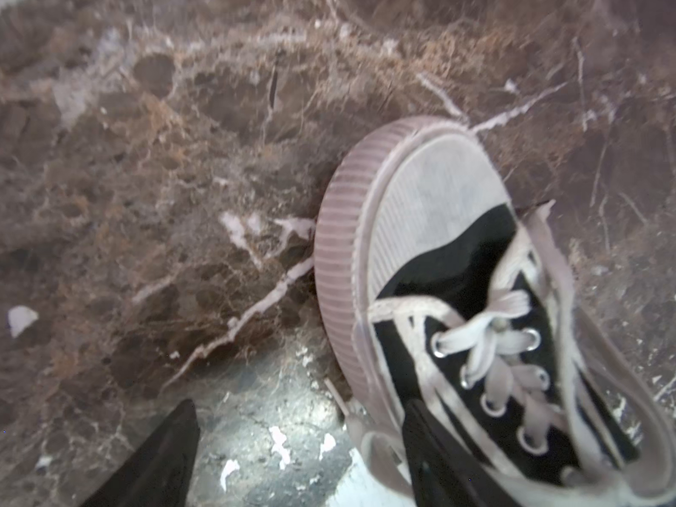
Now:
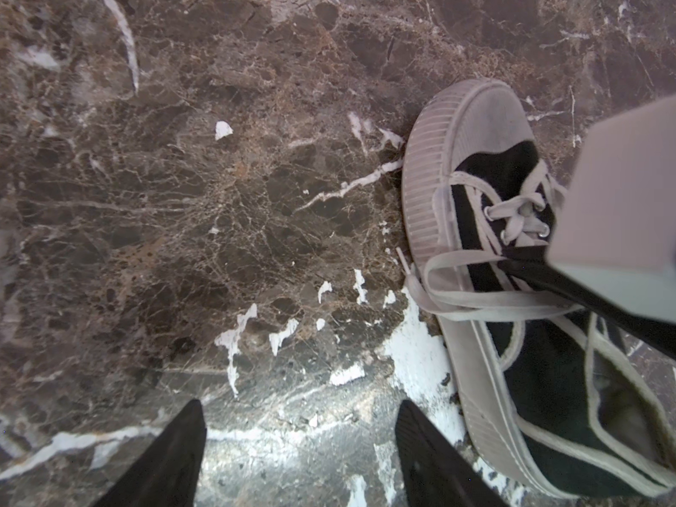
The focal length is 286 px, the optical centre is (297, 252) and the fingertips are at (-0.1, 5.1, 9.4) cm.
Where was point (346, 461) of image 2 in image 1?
out of view
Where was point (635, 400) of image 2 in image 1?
out of view
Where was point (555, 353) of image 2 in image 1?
out of view
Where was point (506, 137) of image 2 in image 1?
[457, 214]
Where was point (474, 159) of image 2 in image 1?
[407, 269]
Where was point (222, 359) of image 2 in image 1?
out of view
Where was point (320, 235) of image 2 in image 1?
[208, 405]
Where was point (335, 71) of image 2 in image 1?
[187, 159]
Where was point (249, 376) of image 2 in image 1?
out of view
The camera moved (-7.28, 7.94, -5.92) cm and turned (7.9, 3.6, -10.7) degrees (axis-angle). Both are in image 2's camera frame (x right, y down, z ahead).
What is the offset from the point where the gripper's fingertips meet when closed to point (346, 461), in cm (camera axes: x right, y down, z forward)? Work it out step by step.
Match in image 1: out of view, so can't triangulate
Depth by eye ≈ 17.0 cm
Right of the camera ≈ 2.9 cm
Down from the camera ≈ 11.6 cm
Offset = (right, down, depth) − fingertips = (2.9, 11.6, 17.0) − (-0.1, 5.1, 9.4) = (3.0, 6.5, 7.6) cm
Is that point where the fingertips would close? no
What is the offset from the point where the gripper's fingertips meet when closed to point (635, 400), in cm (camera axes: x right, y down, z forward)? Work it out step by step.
Match in image 1: out of view, so can't triangulate
Depth by eye ≈ 16.6 cm
Right of the camera ≈ 19.8 cm
Down from the camera ≈ 8.0 cm
Offset = (right, down, depth) − fingertips = (19.8, 8.0, 16.6) − (-0.1, 5.1, 9.4) = (19.9, 2.9, 7.2) cm
Is that point where the fingertips would close? no
